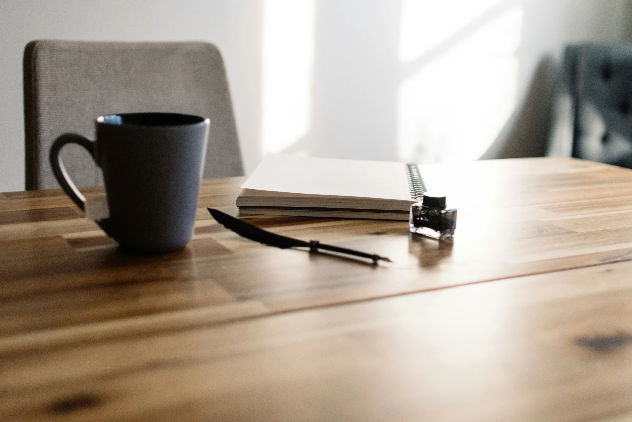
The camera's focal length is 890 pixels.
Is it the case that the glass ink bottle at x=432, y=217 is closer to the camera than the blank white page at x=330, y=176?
Yes.
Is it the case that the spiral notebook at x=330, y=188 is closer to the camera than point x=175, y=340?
No.
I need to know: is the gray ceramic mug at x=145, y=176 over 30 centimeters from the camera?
Yes.
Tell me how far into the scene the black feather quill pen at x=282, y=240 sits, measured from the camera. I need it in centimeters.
About 69.9 centimeters.
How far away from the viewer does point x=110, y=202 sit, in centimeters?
I'd say 65.7 centimeters.
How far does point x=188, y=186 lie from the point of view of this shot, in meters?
The camera is 0.664 meters from point x=188, y=186.
